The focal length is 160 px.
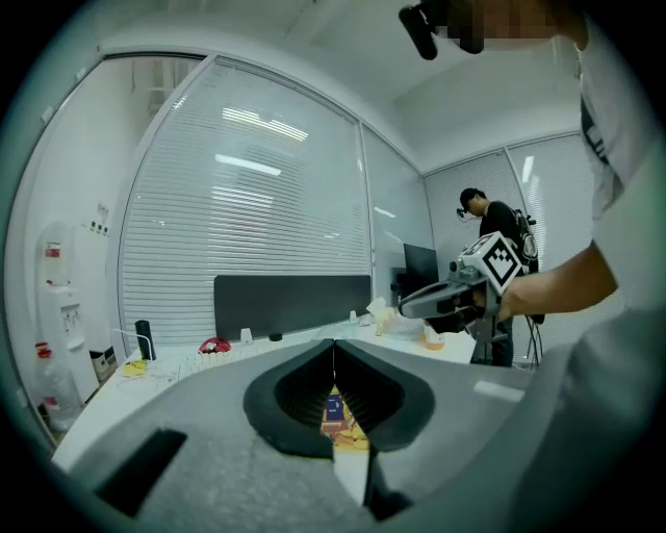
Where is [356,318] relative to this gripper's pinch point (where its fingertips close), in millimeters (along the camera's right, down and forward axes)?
(124, 253, 747)

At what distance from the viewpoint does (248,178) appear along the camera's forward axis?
59.7 centimetres

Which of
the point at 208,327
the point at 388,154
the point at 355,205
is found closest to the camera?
the point at 208,327

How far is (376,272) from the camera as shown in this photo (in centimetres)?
105.4

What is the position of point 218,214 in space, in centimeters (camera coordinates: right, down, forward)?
(-45.2, -19.3, 52.1)

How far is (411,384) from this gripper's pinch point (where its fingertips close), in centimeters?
6.6

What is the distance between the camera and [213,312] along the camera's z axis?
484mm

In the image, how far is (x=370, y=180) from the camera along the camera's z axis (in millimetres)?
1126

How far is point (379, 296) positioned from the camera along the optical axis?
41.75 inches

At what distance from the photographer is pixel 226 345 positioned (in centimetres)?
41.9

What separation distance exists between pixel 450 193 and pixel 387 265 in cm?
150.1

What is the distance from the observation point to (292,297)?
644mm

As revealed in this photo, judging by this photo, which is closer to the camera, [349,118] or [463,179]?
[349,118]

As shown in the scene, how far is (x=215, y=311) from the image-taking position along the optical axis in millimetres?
462

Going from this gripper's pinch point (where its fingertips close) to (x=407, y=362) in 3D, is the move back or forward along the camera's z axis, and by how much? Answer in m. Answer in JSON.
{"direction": "back", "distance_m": 0.046}

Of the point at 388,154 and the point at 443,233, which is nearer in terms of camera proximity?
the point at 388,154

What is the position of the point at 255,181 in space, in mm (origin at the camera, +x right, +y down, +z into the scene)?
(-350, -372, 619)

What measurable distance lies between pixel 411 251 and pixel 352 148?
91.3 centimetres

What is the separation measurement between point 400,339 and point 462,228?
1787 millimetres

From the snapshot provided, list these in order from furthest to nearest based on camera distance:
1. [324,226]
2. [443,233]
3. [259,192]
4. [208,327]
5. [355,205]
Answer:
[443,233]
[355,205]
[324,226]
[259,192]
[208,327]

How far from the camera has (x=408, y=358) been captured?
68mm

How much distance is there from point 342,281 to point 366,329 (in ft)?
0.883

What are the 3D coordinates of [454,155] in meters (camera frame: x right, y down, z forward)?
(1.597, -1.433, 1.515)

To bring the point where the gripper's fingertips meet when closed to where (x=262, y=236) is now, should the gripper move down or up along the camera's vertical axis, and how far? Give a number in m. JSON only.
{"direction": "up", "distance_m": 0.169}

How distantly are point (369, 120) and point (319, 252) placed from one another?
5.061 ft

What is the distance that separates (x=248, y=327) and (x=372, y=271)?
2.582 feet

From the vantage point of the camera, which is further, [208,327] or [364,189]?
[364,189]
